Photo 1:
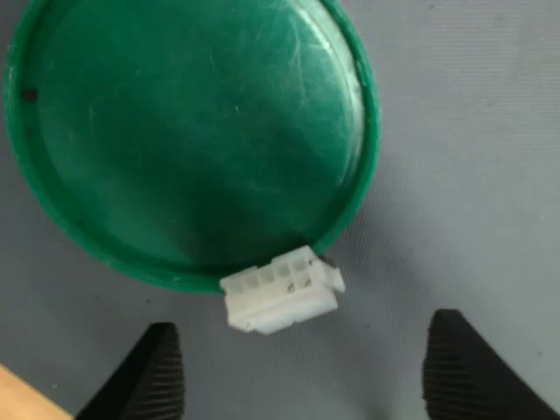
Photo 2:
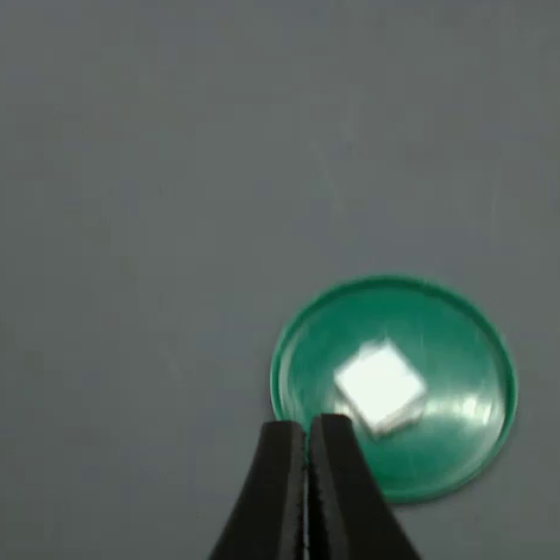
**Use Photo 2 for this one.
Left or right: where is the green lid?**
right

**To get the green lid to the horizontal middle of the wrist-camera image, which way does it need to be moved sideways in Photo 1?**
right

